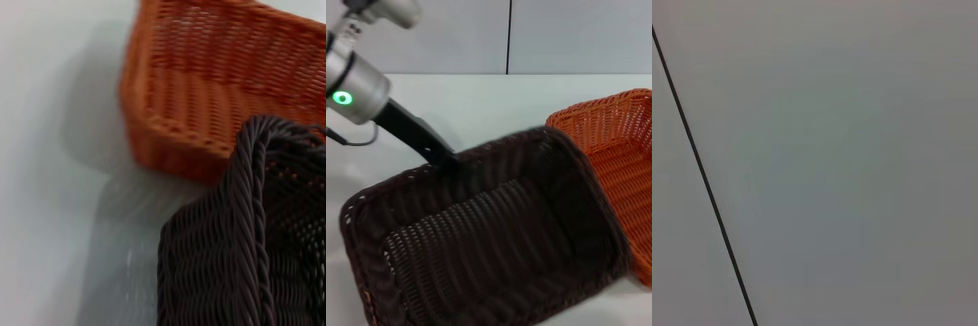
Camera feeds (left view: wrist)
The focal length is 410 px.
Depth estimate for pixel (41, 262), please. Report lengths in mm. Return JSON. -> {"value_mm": 328}
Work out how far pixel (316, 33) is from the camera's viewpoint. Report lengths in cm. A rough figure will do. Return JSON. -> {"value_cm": 47}
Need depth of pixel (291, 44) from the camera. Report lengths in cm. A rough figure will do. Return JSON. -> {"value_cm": 48}
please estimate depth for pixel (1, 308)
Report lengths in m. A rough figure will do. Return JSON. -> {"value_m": 0.30}
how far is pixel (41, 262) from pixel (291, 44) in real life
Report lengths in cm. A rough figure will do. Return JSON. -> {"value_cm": 36}
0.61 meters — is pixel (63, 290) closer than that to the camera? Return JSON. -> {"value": true}
